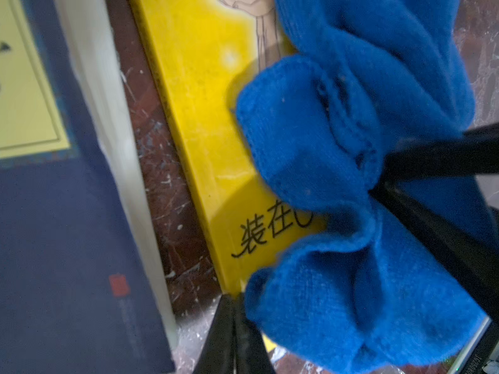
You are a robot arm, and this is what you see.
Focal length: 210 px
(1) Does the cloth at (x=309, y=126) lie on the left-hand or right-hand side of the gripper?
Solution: right
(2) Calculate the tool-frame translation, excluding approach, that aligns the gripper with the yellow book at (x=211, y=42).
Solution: 0 inches left, 4 inches up
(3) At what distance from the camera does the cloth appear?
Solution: around 4 inches
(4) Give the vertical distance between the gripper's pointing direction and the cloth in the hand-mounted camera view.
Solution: 3 inches up
